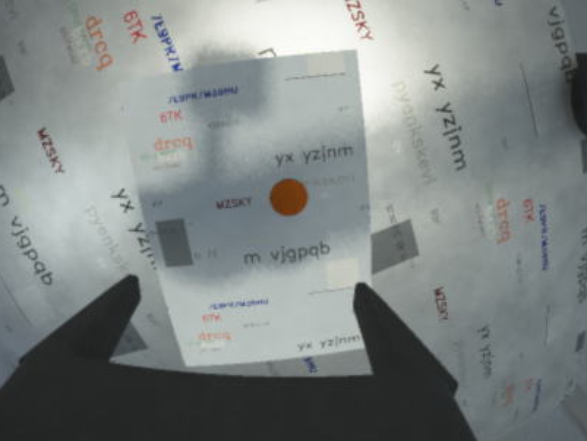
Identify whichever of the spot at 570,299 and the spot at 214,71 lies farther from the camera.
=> the spot at 570,299
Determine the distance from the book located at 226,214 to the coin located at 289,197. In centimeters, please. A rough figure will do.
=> 4 cm
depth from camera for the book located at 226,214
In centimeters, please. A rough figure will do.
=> 25 cm
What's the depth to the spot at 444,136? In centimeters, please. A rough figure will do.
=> 28 cm
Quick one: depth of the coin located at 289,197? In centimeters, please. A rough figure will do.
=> 25 cm
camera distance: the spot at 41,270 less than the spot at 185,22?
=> no
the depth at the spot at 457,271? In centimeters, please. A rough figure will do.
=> 32 cm
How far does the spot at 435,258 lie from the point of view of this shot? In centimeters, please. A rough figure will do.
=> 31 cm
